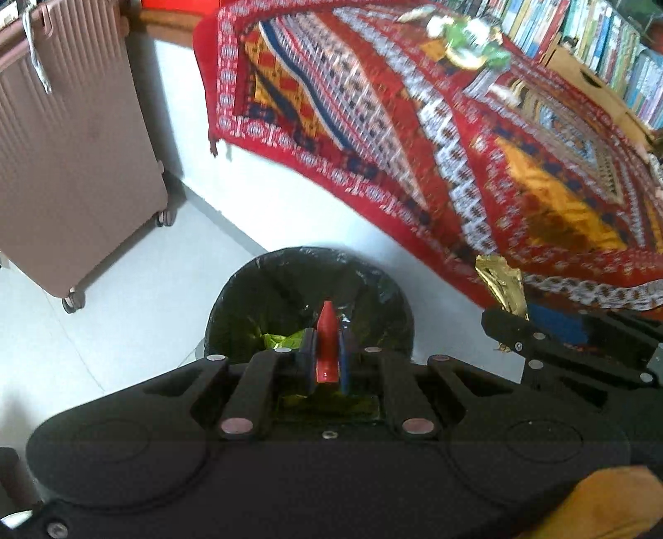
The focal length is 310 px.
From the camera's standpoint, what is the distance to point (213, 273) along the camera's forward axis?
854 millimetres

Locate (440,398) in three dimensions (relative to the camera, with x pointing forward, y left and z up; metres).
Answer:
(0.078, -0.031, -0.038)

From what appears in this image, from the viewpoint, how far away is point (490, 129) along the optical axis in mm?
271

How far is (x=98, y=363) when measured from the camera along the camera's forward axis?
2.151 ft

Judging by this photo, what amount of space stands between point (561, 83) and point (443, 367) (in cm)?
82.7

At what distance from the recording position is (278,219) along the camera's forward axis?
68.3 centimetres

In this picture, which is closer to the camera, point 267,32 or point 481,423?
point 481,423

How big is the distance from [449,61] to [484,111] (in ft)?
0.444

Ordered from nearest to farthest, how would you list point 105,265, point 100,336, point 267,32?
point 267,32 < point 100,336 < point 105,265

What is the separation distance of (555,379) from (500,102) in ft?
1.146

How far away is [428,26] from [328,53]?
0.252m

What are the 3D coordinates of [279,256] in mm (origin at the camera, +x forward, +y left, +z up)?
(486, 80, 10)

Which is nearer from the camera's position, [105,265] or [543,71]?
[543,71]

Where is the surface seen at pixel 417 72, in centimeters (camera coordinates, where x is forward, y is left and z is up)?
(30.4, -10.2, 22.1)

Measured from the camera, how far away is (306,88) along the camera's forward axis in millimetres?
343

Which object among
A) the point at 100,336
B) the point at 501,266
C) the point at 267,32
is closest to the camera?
the point at 501,266

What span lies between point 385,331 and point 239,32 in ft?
1.639

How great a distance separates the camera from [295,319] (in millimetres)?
579

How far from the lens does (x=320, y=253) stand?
506mm

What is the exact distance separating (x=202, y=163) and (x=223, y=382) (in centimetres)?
78.8

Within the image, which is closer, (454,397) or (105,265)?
(454,397)

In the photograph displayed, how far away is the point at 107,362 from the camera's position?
2.180 ft

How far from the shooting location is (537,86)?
41.3cm
